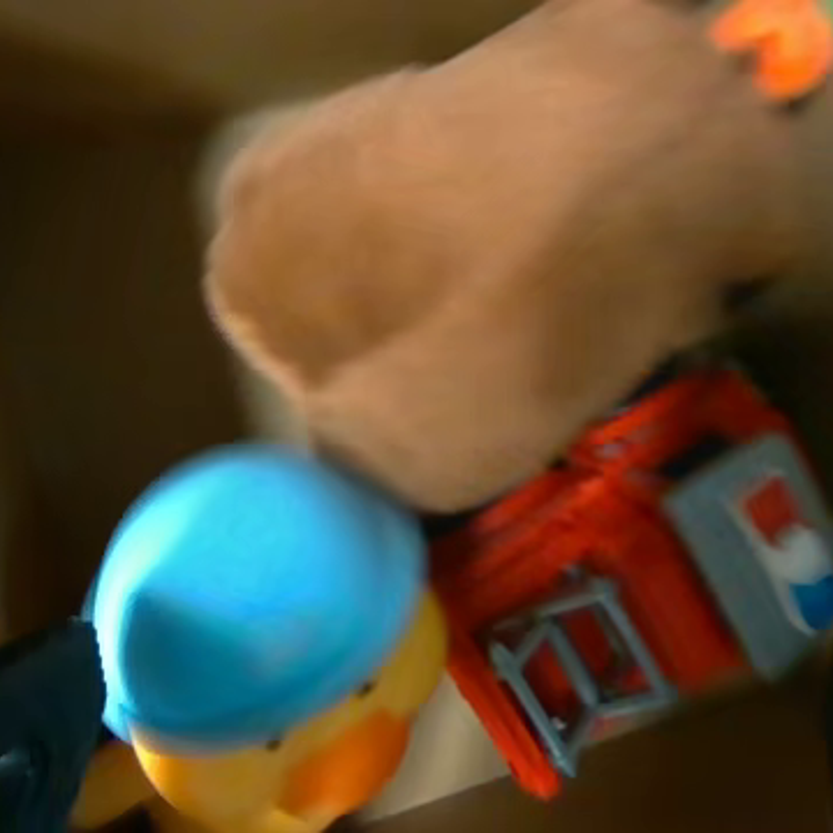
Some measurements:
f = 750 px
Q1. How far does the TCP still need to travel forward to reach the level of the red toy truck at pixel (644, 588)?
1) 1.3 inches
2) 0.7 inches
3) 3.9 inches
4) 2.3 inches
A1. 1) 1.3 inches

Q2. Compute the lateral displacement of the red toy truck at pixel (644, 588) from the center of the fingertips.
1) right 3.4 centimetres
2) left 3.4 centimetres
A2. 1) right 3.4 centimetres

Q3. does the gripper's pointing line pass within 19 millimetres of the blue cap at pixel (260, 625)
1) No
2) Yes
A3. 1) No

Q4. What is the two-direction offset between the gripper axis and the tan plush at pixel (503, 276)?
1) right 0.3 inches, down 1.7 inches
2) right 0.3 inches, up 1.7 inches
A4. 2) right 0.3 inches, up 1.7 inches

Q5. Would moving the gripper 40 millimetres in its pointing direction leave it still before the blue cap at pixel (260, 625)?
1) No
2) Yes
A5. 1) No

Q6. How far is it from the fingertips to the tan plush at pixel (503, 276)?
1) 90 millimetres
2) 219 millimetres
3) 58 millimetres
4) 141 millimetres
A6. 3) 58 millimetres

